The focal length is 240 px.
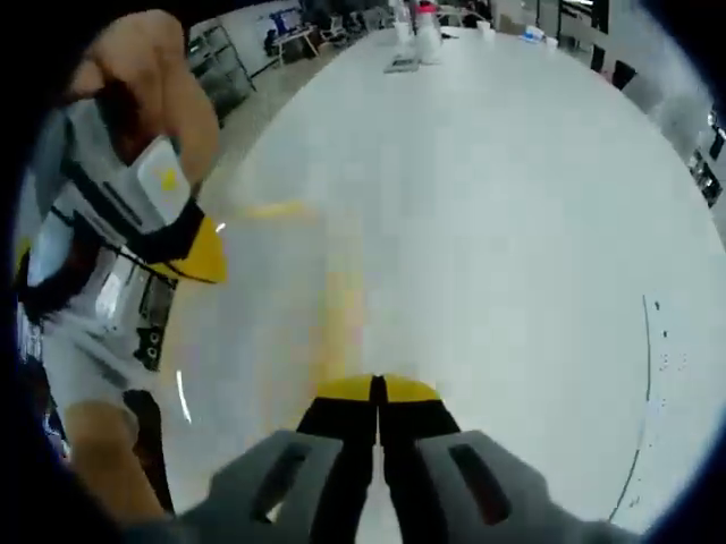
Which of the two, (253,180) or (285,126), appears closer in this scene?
(253,180)

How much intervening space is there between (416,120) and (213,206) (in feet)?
1.118

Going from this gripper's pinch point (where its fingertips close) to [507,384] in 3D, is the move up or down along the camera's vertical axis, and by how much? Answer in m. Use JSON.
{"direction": "down", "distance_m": 0.028}

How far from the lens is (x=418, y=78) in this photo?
1.206 ft

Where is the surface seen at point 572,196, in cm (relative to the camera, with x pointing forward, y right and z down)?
(19.3, 22.4, -8.6)

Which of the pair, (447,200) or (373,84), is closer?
(447,200)

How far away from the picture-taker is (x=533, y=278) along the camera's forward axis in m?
0.171

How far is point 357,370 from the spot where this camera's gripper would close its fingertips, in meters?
0.055

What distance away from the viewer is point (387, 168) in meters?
0.255

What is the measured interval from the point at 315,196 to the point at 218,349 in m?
0.204

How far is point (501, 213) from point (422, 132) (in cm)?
16.1

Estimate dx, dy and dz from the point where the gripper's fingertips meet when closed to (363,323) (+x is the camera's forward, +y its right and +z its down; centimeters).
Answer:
(6.0, -2.1, -1.4)

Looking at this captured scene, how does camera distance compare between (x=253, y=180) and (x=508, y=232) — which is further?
(x=253, y=180)

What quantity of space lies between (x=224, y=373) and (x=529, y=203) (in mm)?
358

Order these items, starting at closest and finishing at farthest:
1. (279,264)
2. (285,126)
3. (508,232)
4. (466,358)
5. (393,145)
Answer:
(466,358), (508,232), (279,264), (393,145), (285,126)

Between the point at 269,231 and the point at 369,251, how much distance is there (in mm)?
126

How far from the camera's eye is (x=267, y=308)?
21.1cm

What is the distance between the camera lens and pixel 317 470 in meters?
0.041

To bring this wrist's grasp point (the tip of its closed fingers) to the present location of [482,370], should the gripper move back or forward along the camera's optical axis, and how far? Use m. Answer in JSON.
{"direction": "forward", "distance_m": 0.025}

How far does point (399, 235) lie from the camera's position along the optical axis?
214 millimetres

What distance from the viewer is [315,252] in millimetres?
226

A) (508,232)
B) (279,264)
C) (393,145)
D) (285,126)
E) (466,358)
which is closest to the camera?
(466,358)

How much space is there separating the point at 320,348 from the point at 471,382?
121 mm

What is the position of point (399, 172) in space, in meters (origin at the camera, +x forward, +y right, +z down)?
(0.248, 0.027, -0.110)

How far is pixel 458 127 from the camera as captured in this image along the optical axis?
0.270 meters

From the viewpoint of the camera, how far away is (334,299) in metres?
0.201

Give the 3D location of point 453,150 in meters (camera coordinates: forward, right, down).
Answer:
(0.250, 0.093, -0.147)
